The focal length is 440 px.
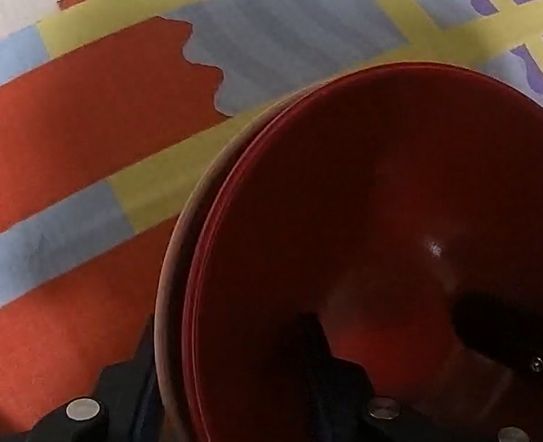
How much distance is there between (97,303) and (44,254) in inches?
1.01

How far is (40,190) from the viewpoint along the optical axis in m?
0.141

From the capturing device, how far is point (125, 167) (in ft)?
0.489

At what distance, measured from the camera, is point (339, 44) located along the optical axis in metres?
0.181

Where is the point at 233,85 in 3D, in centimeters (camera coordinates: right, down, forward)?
(-1.4, -5.2, 16.5)

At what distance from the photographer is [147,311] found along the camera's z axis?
0.140 metres

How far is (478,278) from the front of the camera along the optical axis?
0.419 feet

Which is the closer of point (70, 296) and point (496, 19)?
point (70, 296)

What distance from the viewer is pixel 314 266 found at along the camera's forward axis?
0.119 m

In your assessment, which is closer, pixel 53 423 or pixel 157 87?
pixel 53 423

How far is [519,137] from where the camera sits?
0.326 ft

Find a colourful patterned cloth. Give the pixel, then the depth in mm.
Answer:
(94,29), 159 mm

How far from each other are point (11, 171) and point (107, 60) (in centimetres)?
5.7

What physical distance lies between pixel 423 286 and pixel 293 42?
0.112 m

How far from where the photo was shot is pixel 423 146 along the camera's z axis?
108 mm

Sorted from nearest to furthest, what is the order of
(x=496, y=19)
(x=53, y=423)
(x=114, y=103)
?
(x=53, y=423), (x=114, y=103), (x=496, y=19)

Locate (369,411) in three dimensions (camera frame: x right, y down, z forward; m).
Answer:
(0.019, 0.036, 0.078)

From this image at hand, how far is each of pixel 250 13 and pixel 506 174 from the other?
125 millimetres
